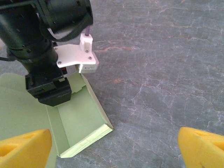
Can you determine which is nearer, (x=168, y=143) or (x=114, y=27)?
(x=168, y=143)

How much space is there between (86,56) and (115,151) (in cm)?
18.5

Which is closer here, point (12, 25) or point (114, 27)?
point (12, 25)

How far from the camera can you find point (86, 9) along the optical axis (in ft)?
0.585

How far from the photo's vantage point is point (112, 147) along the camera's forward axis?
26.0cm

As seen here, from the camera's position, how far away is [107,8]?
49.0 centimetres

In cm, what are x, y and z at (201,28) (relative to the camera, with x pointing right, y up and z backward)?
(21.6, 13.3, -33.3)

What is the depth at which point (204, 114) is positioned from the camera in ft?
0.796

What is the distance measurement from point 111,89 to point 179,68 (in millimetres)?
158

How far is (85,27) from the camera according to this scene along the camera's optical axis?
0.193m

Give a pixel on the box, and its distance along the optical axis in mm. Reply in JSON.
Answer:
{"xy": [80, 119], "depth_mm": 306}

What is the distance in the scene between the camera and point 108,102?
0.309 meters

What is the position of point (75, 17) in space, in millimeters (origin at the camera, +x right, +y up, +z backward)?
(-50, 86, -179)

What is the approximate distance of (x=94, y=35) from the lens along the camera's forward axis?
436 mm

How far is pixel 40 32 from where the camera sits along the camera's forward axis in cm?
18.4

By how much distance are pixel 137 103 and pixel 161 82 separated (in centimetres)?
7.0

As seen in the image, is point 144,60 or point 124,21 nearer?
point 144,60

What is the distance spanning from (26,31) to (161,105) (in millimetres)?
253
